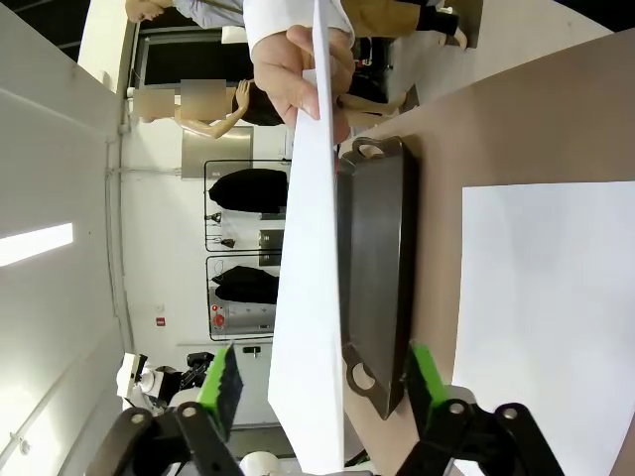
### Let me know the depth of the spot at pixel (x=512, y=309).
0.9 feet

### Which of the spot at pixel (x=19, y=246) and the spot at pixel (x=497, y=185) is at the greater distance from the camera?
the spot at pixel (x=19, y=246)

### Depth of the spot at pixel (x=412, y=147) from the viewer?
1.4 feet

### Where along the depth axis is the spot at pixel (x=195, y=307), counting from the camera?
13.8 feet

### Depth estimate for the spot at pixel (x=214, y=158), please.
12.9 feet

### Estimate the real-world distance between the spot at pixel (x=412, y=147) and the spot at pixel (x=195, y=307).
13.8 feet

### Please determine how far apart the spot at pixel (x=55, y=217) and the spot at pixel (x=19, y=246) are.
2.0 feet

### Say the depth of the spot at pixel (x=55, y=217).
7.9 feet

